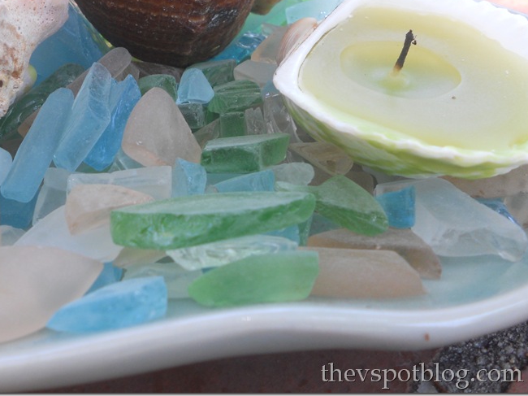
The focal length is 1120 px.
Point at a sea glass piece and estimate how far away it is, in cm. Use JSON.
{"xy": [206, 218], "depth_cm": 25.8}
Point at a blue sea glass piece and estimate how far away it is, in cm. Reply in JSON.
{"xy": [114, 306], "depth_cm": 24.8}
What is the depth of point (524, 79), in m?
0.292
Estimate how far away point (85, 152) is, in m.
0.292
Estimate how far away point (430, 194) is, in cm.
28.2
